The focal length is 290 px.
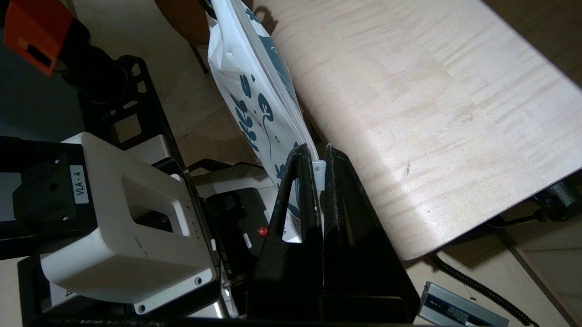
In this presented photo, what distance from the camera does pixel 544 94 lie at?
0.27 metres

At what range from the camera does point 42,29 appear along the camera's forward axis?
417mm

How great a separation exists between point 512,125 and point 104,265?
1.303 feet

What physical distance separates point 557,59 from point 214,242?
50.1cm

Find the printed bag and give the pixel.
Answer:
(255,90)

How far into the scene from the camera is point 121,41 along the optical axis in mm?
1577

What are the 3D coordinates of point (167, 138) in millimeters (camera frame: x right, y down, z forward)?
(-238, -45, 556)

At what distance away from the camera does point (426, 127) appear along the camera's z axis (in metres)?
0.28

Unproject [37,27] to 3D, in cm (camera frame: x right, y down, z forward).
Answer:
(-35.8, -19.0, 41.1)

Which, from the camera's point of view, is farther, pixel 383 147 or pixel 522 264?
pixel 522 264

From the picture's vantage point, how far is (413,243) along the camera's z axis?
257 millimetres

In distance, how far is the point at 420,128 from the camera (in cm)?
27.9

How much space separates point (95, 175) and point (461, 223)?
342mm

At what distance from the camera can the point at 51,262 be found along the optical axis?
0.25 m

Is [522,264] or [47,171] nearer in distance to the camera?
[47,171]

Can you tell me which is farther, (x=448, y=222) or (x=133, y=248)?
(x=133, y=248)

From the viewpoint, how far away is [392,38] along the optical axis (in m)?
0.32

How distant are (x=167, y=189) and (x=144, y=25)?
1.51 metres
